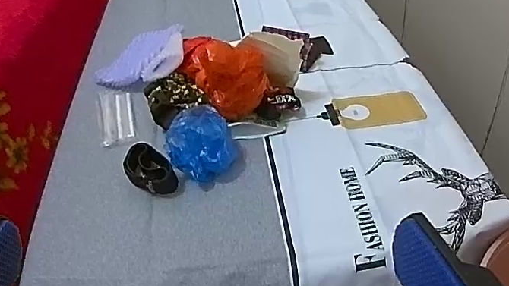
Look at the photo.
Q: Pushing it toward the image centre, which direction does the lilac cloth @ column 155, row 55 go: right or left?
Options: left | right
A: right
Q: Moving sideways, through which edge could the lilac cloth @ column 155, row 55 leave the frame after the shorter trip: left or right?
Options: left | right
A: left
